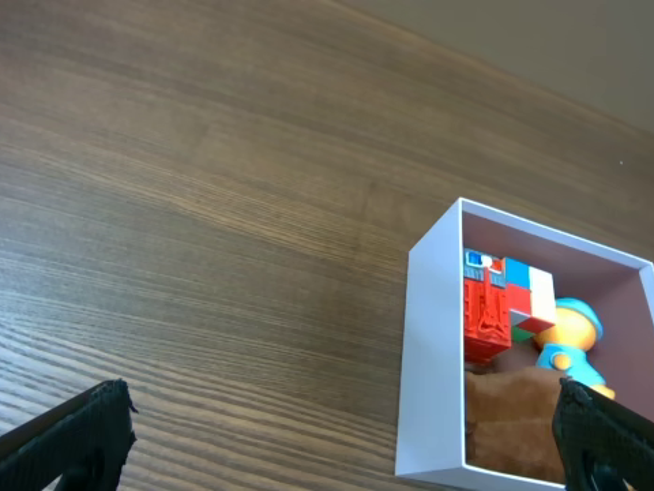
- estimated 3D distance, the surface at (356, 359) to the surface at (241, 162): 8.0 inches
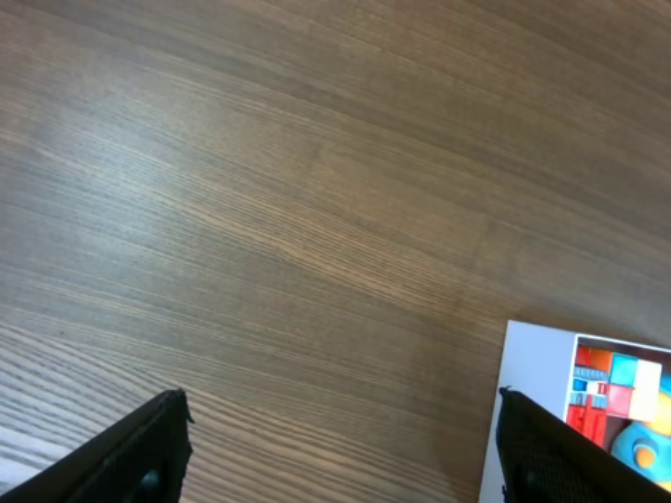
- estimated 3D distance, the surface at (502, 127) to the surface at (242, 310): 11.1 inches
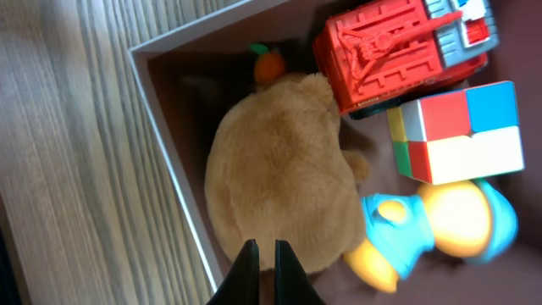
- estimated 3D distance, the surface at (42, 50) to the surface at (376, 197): 10.7 inches
